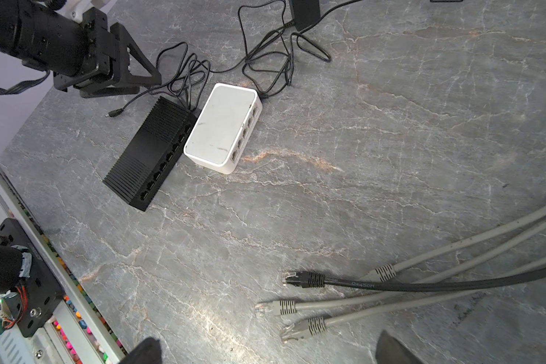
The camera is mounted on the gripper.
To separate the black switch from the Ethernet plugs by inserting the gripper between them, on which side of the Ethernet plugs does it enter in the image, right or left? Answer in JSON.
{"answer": "left"}
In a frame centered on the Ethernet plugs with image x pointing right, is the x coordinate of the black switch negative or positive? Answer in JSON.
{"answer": "negative"}
